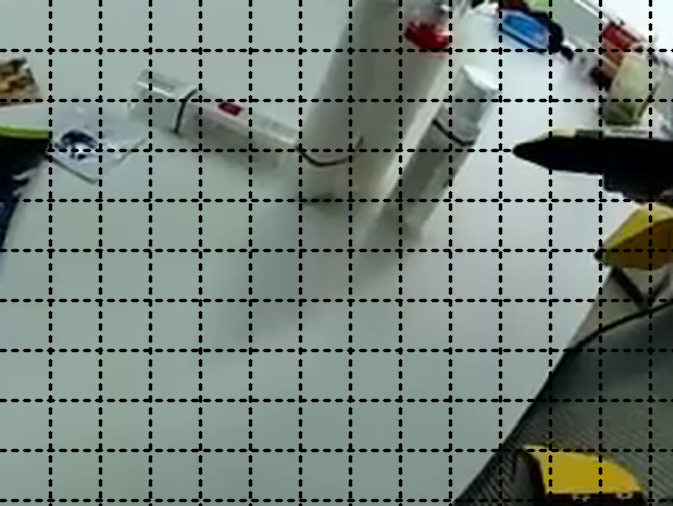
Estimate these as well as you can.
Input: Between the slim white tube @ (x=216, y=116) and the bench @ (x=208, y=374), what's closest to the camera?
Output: bench
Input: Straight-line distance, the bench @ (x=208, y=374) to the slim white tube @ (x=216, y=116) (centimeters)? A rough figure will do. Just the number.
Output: 18
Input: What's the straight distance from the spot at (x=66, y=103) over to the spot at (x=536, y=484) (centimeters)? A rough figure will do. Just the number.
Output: 36
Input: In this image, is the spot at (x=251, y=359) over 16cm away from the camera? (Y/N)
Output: Y
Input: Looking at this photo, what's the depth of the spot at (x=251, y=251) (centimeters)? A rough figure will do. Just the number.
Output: 30
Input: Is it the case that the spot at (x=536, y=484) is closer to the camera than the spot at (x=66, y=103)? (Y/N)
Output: Y
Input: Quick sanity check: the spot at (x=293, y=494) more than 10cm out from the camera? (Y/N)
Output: Y
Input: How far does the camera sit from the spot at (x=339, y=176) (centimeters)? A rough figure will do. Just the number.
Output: 36
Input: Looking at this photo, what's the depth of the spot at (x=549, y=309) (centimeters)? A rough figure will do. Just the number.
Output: 39
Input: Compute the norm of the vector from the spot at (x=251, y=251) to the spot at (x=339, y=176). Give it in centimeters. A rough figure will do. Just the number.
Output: 9
